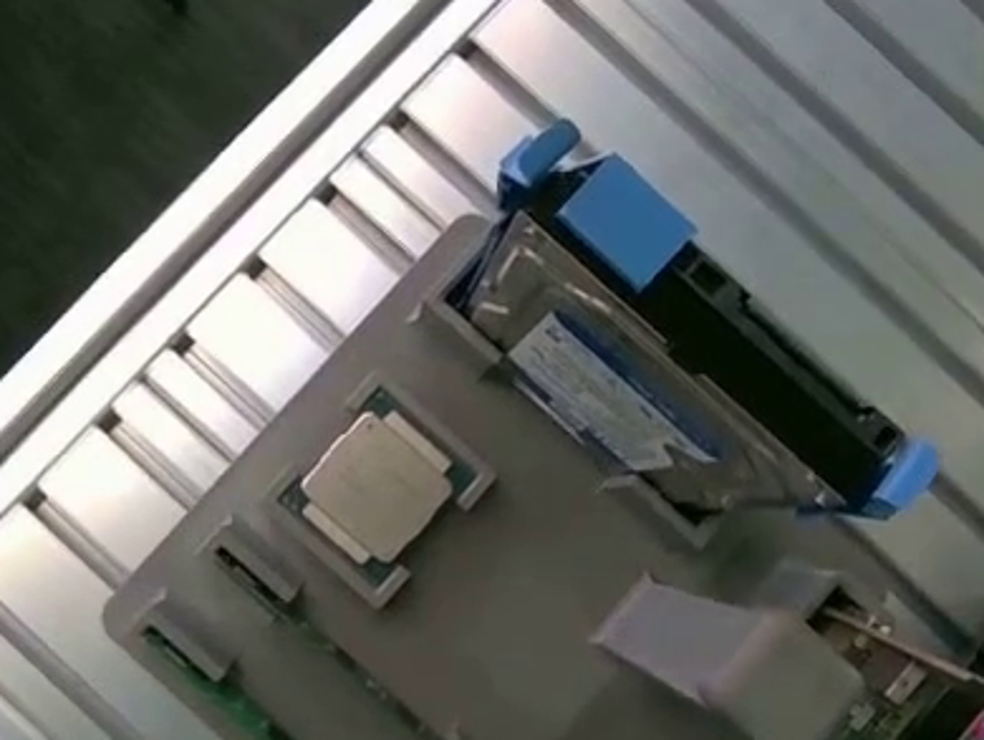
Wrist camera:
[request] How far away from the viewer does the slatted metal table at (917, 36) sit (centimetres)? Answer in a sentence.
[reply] From the viewpoint of this photo, the slatted metal table at (917, 36) is 39.7 cm away.
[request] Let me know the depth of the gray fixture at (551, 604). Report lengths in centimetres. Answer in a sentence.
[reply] The gray fixture at (551, 604) is at a depth of 36.6 cm.
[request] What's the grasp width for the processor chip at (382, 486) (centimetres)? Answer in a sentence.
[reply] To grasp the processor chip at (382, 486), the gripper must open about 4.3 cm.
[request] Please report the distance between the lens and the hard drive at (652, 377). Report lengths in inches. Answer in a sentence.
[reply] The estimated depth of the hard drive at (652, 377) from the camera is 9.7 in.
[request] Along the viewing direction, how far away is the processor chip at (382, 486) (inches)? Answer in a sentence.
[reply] The processor chip at (382, 486) sits 13.9 in from the camera.
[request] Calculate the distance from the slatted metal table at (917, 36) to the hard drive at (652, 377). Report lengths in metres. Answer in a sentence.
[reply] Between the slatted metal table at (917, 36) and the hard drive at (652, 377), the distance is 0.254 m.
